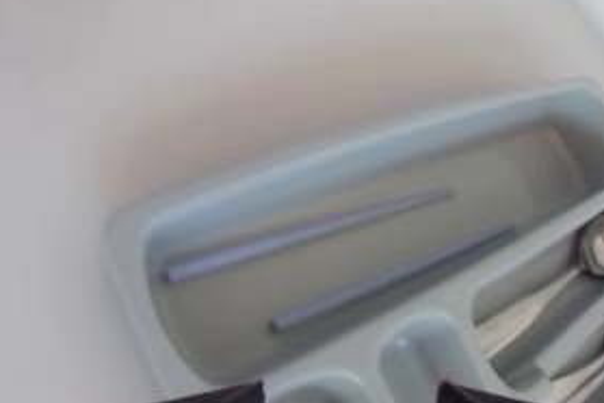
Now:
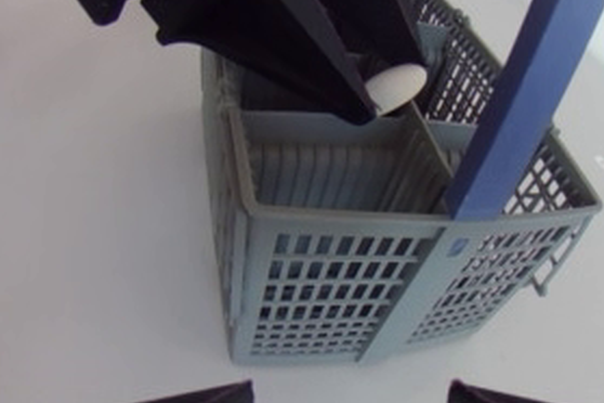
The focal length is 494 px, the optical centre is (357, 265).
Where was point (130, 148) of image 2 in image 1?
out of view
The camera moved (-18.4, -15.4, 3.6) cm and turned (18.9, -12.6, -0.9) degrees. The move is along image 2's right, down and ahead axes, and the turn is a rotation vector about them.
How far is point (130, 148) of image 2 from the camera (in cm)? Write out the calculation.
In image 1: out of view, so can't triangulate
Depth by eye ≈ 29.7 cm
